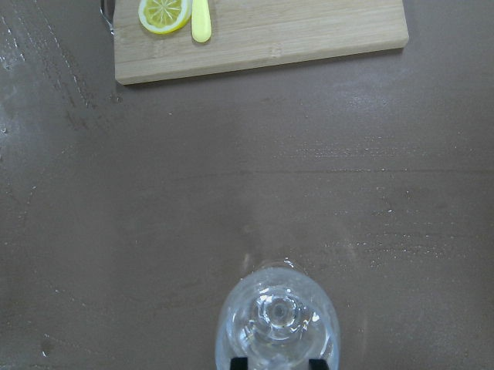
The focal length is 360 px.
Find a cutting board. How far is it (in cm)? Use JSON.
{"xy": [256, 32], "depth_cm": 40.1}
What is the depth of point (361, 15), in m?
0.392
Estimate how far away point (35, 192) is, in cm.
41.7
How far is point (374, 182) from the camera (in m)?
0.379
